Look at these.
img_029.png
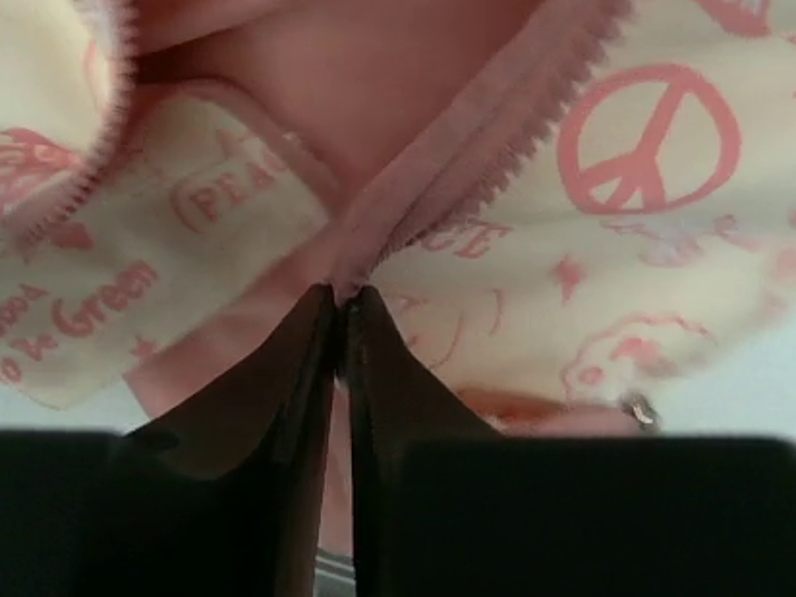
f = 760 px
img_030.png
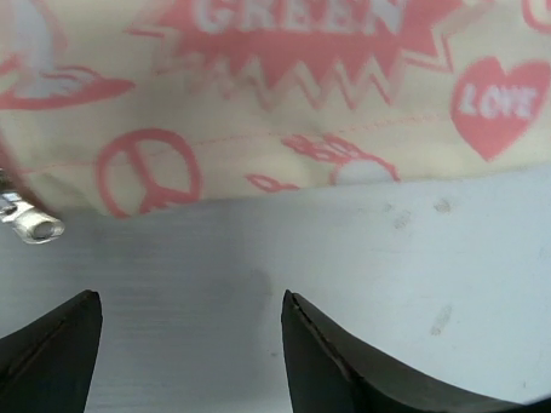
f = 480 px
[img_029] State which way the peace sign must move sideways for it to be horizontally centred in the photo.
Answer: left
